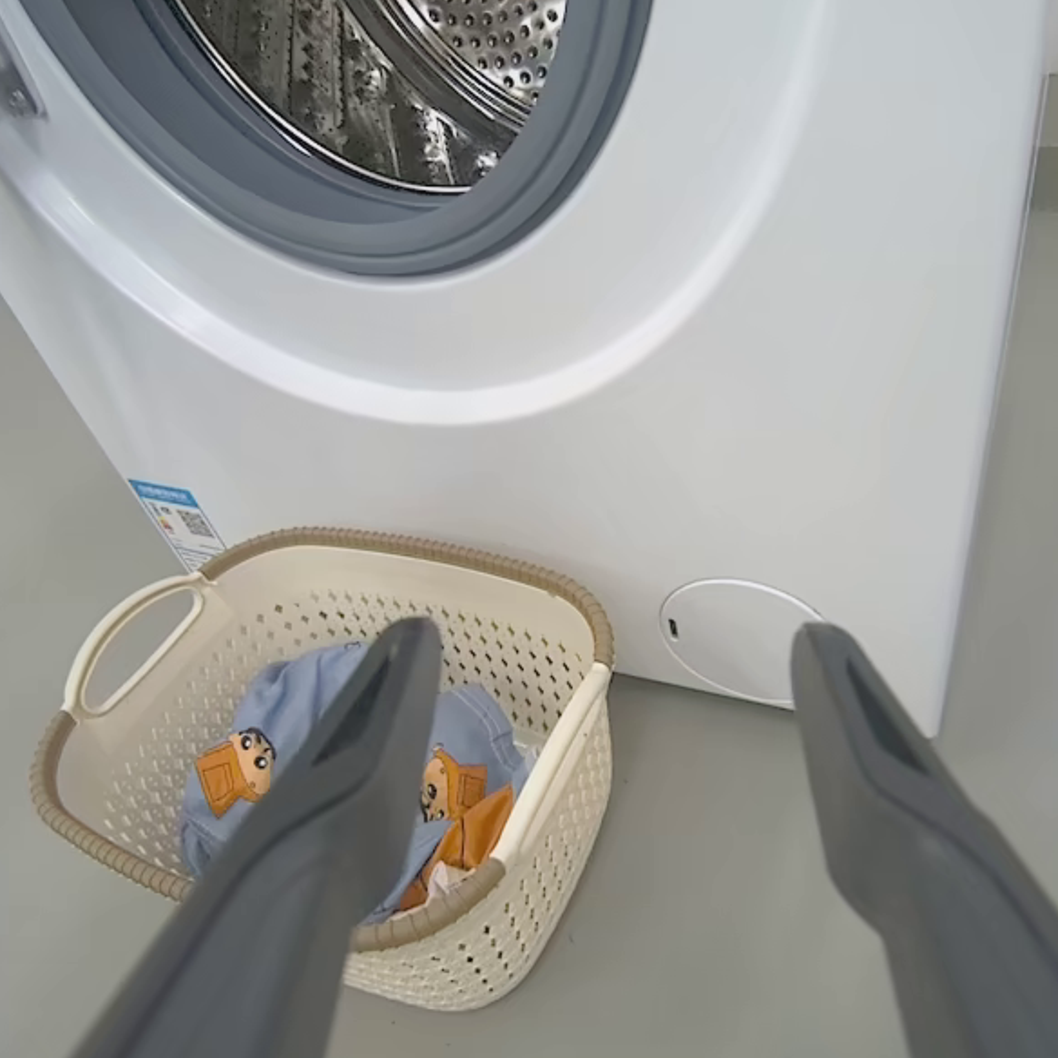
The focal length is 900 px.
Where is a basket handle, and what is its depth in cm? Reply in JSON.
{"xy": [174, 586], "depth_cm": 53.9}
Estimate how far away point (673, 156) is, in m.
0.347
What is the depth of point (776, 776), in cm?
52.1
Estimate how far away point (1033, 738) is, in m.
0.508
